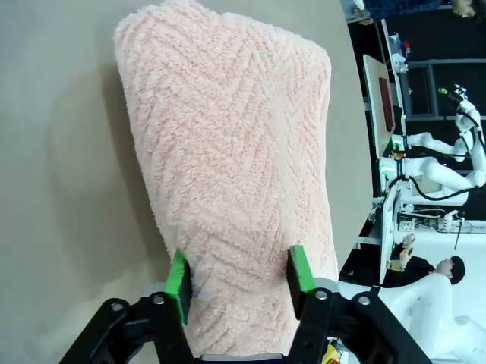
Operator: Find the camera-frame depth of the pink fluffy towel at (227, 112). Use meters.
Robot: 0.135 m.
